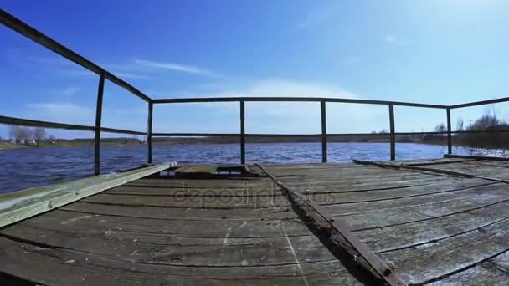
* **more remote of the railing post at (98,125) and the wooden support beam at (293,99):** wooden support beam
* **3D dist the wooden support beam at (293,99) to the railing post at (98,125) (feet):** 9.5
